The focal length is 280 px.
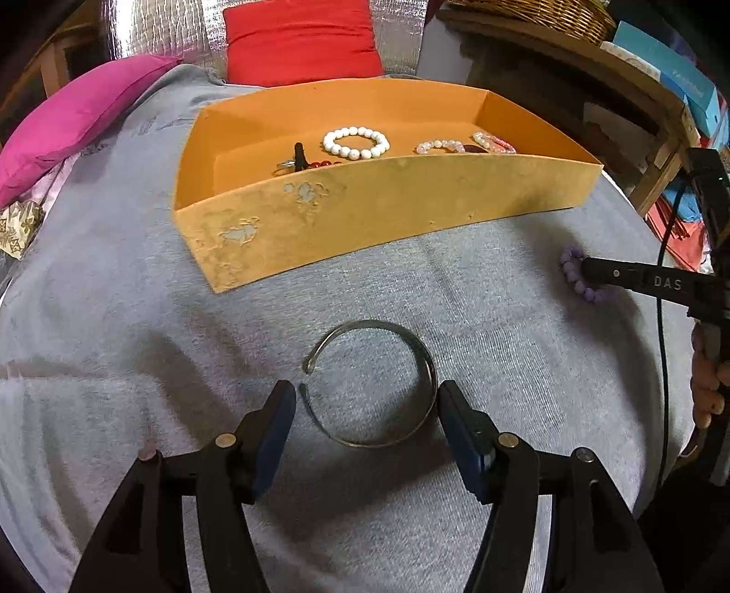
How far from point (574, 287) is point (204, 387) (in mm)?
251

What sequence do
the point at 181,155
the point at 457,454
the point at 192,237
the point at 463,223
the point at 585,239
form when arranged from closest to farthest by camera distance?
the point at 457,454 → the point at 192,237 → the point at 181,155 → the point at 463,223 → the point at 585,239

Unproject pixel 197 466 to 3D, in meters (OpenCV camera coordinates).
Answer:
(-0.050, 0.049, 0.061)

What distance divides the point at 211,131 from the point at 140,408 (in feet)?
0.84

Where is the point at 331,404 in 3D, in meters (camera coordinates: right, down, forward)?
(-0.015, 0.050, 0.123)

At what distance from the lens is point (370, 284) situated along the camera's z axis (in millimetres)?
160

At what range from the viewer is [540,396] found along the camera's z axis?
0.12 meters

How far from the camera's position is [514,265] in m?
0.18

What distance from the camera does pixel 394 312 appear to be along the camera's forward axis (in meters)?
0.15

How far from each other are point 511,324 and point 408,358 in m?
0.07

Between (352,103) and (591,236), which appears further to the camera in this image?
(352,103)

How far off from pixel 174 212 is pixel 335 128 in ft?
0.79

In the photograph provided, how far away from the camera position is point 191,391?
0.12 metres

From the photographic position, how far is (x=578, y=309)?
0.16 meters

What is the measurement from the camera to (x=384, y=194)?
0.465 feet

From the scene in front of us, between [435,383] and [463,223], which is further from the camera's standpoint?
[463,223]

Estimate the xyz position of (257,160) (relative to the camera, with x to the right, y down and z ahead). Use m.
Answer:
(-0.103, -0.133, 0.235)

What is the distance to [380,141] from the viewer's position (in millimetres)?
236

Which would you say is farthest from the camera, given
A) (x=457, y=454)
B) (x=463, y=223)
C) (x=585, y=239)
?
(x=585, y=239)

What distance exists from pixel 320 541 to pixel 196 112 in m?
0.53

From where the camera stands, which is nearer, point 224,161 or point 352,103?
point 224,161

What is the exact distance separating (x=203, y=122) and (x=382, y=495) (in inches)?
12.54

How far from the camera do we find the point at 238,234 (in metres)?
0.12
